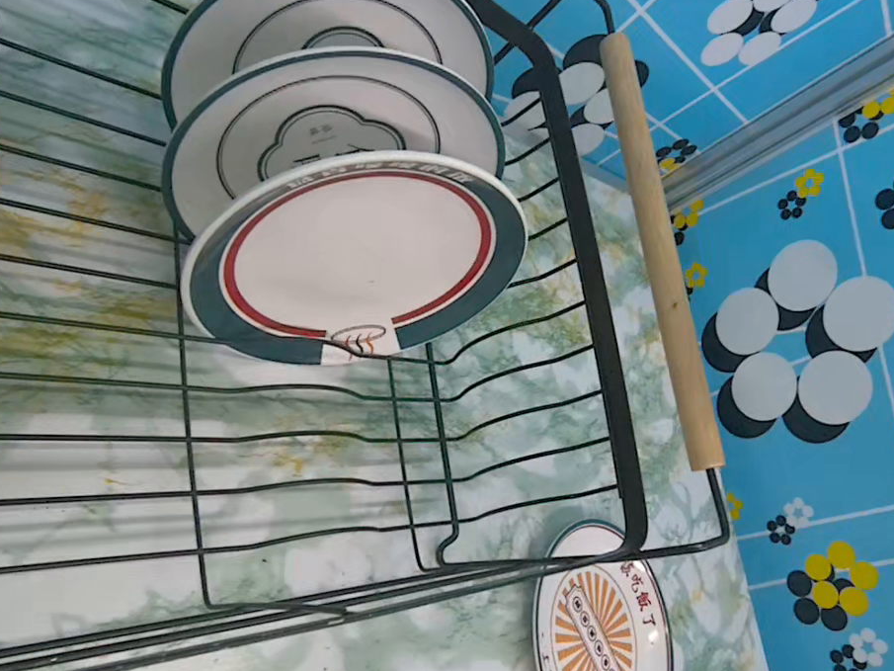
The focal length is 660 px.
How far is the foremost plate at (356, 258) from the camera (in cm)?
32.9
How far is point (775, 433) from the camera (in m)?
0.796
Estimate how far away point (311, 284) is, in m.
0.369
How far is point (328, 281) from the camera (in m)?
0.372
